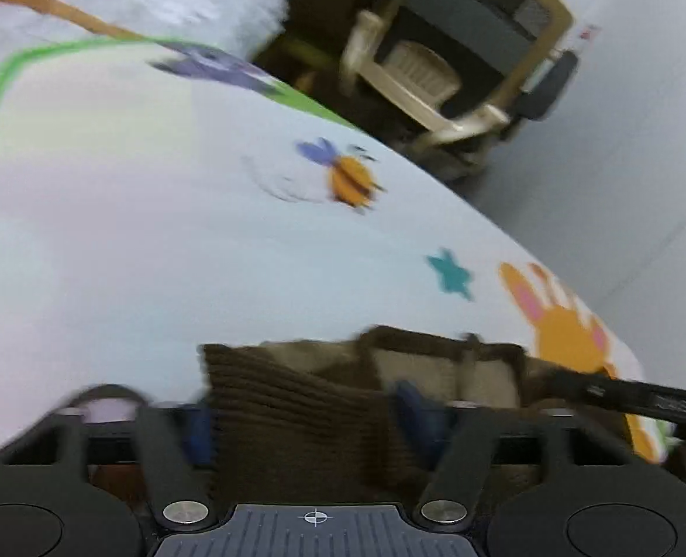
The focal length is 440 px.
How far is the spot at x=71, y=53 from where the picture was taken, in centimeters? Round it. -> Looks like 25 cm.
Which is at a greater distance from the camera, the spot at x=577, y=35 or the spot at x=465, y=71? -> The spot at x=577, y=35 is farther.
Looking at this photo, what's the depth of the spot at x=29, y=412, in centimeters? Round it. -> Depth: 11 cm.
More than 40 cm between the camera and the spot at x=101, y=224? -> No
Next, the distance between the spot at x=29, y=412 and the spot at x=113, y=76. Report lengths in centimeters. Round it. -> It comes to 24 cm.
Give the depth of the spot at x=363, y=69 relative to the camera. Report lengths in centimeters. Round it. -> It's 106 cm away.
